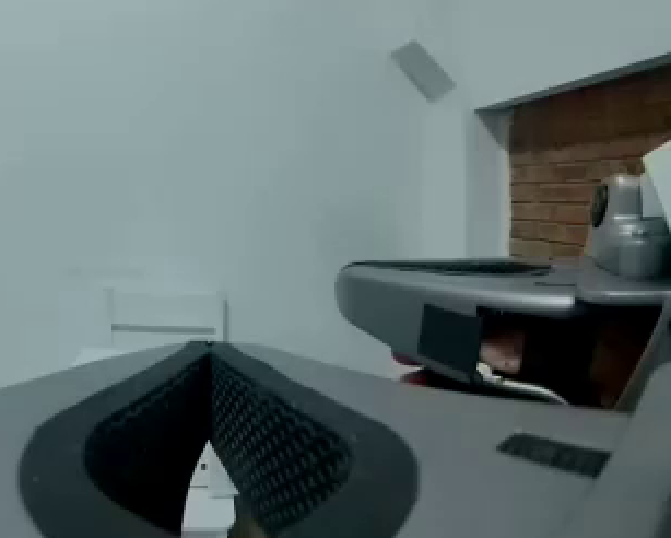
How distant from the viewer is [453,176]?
112.3 cm

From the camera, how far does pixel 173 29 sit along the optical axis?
0.70 metres

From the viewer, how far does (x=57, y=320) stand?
29.91 inches

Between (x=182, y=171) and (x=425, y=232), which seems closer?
(x=182, y=171)

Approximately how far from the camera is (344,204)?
106.6cm

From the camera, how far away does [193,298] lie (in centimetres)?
90.3

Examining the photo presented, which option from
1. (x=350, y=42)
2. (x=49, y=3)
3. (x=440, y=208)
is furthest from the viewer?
(x=440, y=208)

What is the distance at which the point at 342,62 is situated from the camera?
960 mm

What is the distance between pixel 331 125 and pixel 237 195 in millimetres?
372

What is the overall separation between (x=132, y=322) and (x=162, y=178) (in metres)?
0.44

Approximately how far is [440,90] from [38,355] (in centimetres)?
158.0

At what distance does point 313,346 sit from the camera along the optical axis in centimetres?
113.3

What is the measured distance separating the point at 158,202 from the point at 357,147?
646mm

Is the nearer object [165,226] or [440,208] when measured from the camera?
[165,226]

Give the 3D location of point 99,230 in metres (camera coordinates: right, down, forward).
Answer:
(-0.642, -0.081, 0.756)

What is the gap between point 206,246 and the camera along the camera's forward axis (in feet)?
2.96

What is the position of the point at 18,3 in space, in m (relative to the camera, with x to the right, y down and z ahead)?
(-0.877, -0.769, 0.449)

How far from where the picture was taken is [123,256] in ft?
2.64

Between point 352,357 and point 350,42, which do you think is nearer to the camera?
point 350,42

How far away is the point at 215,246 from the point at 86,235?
0.38 meters

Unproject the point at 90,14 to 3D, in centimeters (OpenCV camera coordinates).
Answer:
(-65.4, -72.6, 57.5)

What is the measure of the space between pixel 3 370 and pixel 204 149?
3.215 ft

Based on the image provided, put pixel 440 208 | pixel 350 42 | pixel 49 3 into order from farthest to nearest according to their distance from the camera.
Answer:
pixel 440 208 > pixel 350 42 > pixel 49 3
